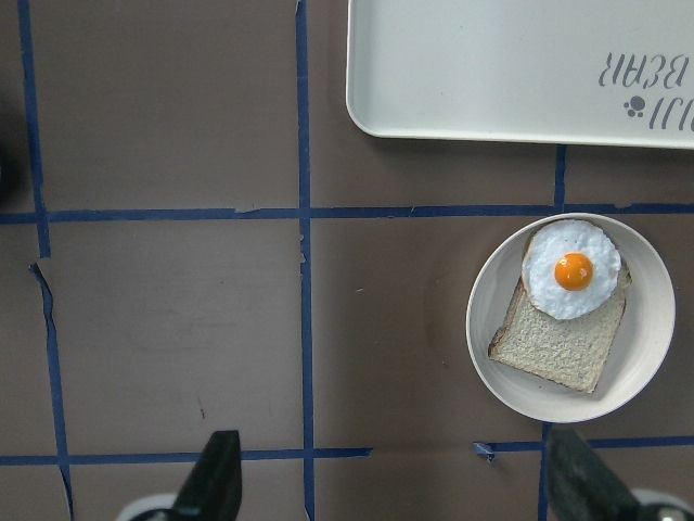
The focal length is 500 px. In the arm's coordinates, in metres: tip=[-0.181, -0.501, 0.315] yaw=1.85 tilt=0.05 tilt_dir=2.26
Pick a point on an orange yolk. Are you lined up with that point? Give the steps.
Orange yolk: pixel (572, 270)
Going straight down, the gripper lands at: (349, 292)
Offset right in the picture ≈ 0.197 m
Offset up in the picture ≈ 0.019 m
Picture right, in the arm's axes = (cos(yaw), sin(yaw)) = (cos(1.85), sin(1.85)) = (-0.276, 0.961)
Picture up, in the arm's axes = (-sin(yaw), cos(yaw)) = (-0.961, -0.276)
Move = offset right × picture right + offset up × picture up = 0.197 × (-0.276, 0.961) + 0.019 × (-0.961, -0.276) = (-0.073, 0.184) m
Goal = tip + move = (-0.181, -0.501) + (-0.073, 0.184) = (-0.254, -0.317) m
Length of the move = √((-0.073)² + 0.184²) = 0.198 m
Lined up (within 0.02 m)? 0.198 ≥ 0.02, so no
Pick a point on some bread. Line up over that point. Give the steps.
Bread: pixel (565, 352)
Going straight down, the gripper lands at: (349, 292)
Offset right in the picture ≈ 0.202 m
Offset up in the picture ≈ -0.060 m
Picture right, in the arm's axes = (cos(yaw), sin(yaw)) = (cos(1.85), sin(1.85)) = (-0.276, 0.961)
Picture up, in the arm's axes = (-sin(yaw), cos(yaw)) = (-0.961, -0.276)
Move = offset right × picture right + offset up × picture up = 0.202 × (-0.276, 0.961) + (-0.060) × (-0.961, -0.276) = (0.002, 0.211) m
Goal = tip + move = (-0.181, -0.501) + (0.002, 0.211) = (-0.179, -0.290) m
Length of the move = √(0.002² + 0.211²) = 0.211 m
Lined up already (within 0.02 m)? 0.211 ≥ 0.02, so no
